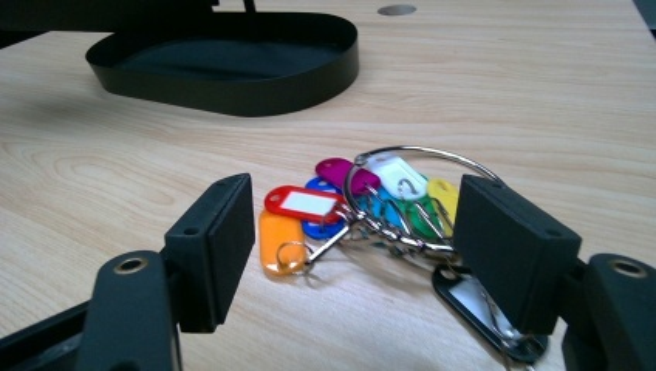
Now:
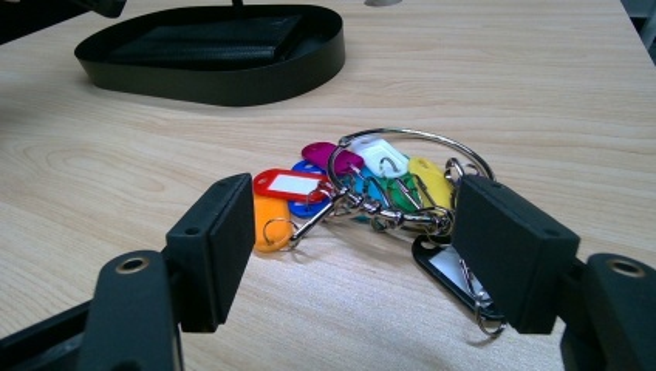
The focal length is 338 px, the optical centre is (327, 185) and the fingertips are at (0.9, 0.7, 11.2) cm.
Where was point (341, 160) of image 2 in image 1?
[357, 180]
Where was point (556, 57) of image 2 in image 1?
[576, 75]
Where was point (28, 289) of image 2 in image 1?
[32, 306]
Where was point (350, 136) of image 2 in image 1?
[366, 154]
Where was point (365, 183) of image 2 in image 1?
[383, 205]
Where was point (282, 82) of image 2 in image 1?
[295, 93]
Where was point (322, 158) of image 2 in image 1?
[338, 176]
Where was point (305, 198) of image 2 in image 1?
[320, 219]
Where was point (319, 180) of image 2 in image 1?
[334, 200]
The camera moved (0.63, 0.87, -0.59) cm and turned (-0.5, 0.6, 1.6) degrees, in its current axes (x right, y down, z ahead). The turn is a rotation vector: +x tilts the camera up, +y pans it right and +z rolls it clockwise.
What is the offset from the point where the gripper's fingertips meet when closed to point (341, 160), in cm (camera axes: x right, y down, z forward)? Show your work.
Same point in image 1: (357, 180)
Lens distortion: small
Corrected for the turn = (357, 180) rotated by (0.5, -0.6, -1.6) degrees = (353, 176)
Parallax in y = 176 - 160 = 16 px
Pixels from centre = 176 - 185 = -9 px
Depth = (focal length × move down - pixels from centre × move ahead) / parallax = (338 × 0.87 - (-9) × (-0.59)) / 16 = (294.06 - 5.31) / 16 = 288.75 / 16 = 18.0 cm
Right of the camera = (x - centre x) × depth / focal length = (341 - 327) × 18.0 / 338 = 0.7 cm
Down from the camera = (y - centre y) × depth / focal length = (160 - 185) × 18.0 / 338 = -1.3 cm
Offset = (right, down, depth) - fingertips = (0.7, -1.3, 18.0) - (0.9, 0.7, 11.2) = (-0.2, -2.0, 6.8) cm
Between the fingers? no
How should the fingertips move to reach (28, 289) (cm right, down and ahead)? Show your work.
Same point in image 1: (32, 306)
Lens distortion: small
Corrected for the turn = (32, 306) rotated by (0.5, -0.6, -1.6) degrees = (30, 312)
Parallax in y = 312 - 289 = 23 px
Pixels from centre = 312 - 185 = 127 px
Depth = (focal length × move down - pixels from centre × move ahead) / parallax = (338 × 0.87 - 127 × (-0.59)) / 23 = (294.06 - (-74.93)) / 23 = 368.99 / 23 = 16.0 cm
Right of the camera ≈ -14.3 cm
Down from the camera ≈ 5.0 cm
Offset = (right, down, depth) - fingertips = (-14.3, 5.0, 16.0) - (0.9, 0.7, 11.2) = (-15.2, 4.3, 4.8) cm
Between the fingers? no
